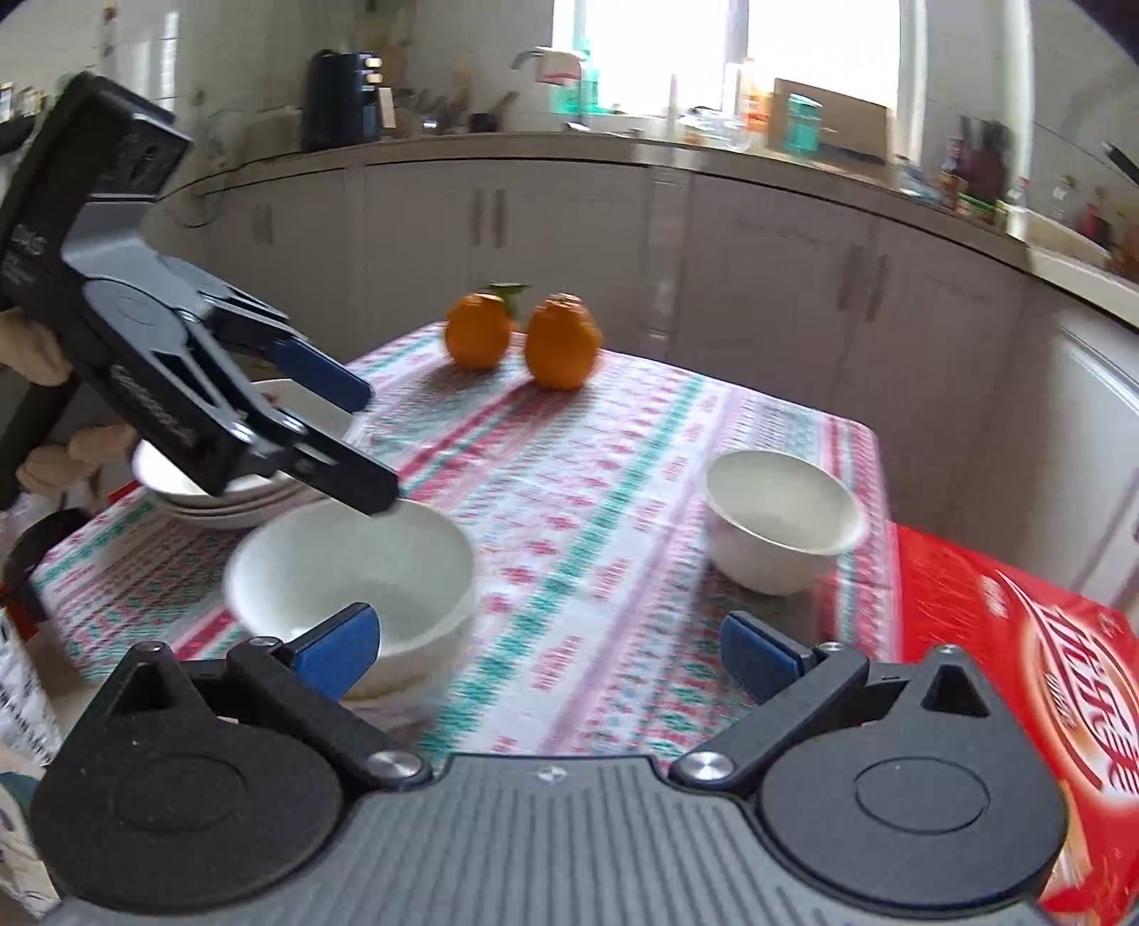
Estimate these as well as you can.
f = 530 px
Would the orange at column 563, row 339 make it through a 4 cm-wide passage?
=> nope
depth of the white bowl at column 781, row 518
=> 34.5 cm
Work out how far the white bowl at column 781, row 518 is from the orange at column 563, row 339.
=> 26.4 cm
